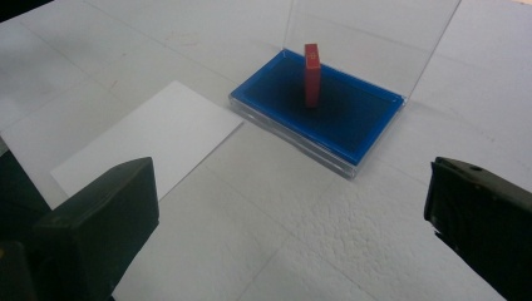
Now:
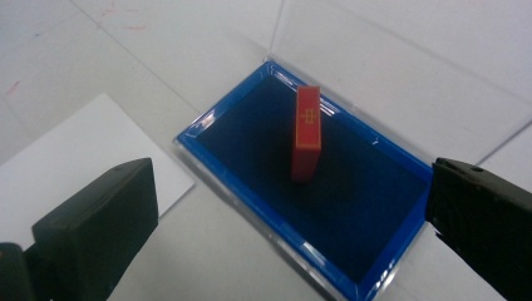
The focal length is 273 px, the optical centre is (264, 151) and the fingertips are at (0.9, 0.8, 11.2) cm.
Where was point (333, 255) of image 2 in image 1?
[335, 140]
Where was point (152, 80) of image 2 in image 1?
[207, 71]
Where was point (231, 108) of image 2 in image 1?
[263, 75]
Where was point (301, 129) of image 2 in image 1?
[309, 61]
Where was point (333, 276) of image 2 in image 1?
[336, 149]
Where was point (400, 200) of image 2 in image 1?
[374, 111]
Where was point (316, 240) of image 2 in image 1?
[324, 133]
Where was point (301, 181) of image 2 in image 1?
[312, 106]
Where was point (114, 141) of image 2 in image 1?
[187, 105]
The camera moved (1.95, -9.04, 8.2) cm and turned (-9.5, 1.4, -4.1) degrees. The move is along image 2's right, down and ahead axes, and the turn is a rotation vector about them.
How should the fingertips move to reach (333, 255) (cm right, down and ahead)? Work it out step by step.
Match in image 1: (335, 140)
Lens distortion: small
With the camera's turn undone = (335, 140) rotated by (9.5, -1.4, 4.1) degrees = (331, 99)
Disparity in y = 99 − 255 = -156 px
Pixels from centre = 99 − 151 = -52 px
Depth = (focal length × move down − pixels from centre × move ahead) / disparity = (273 × (-9.04) − (-52) × 8.2) / (-156) = (-2467.92 − (-426.4)) / (-156) = -2041.52 / (-156) = 13.1 cm
Right of the camera = (x − centre x) × depth / focal length = (333 − 264) × 13.1 / 273 = 3.3 cm
Down from the camera = (y − centre y) × depth / focal length = (255 − 151) × 13.1 / 273 = 5.0 cm
Offset = (right, down, depth) − fingertips = (3.3, 5.0, 13.1) − (0.9, 0.8, 11.2) = (2.4, 4.2, 1.9) cm
Is that point where the fingertips would close? no
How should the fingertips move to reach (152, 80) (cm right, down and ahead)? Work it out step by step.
Match in image 1: (207, 71)
Lens distortion: small
With the camera's turn undone = (207, 71) rotated by (9.5, -1.4, 4.1) degrees = (204, 14)
Disparity in y = 14 − 80 = -66 px
Pixels from centre = 14 − 151 = -137 px
Depth = (focal length × move down − pixels from centre × move ahead) / disparity = (273 × (-9.04) − (-137) × 8.2) / (-66) = (-2467.92 − (-1123.4)) / (-66) = -1344.52 / (-66) = 20.4 cm
Right of the camera = (x − centre x) × depth / focal length = (152 − 264) × 20.4 / 273 = -8.4 cm
Down from the camera = (y − centre y) × depth / focal length = (80 − 151) × 20.4 / 273 = -5.3 cm
Offset = (right, down, depth) − fingertips = (-8.4, -5.3, 20.4) − (0.9, 0.8, 11.2) = (-9.3, -6.1, 9.2) cm
Is that point where the fingertips would close? no
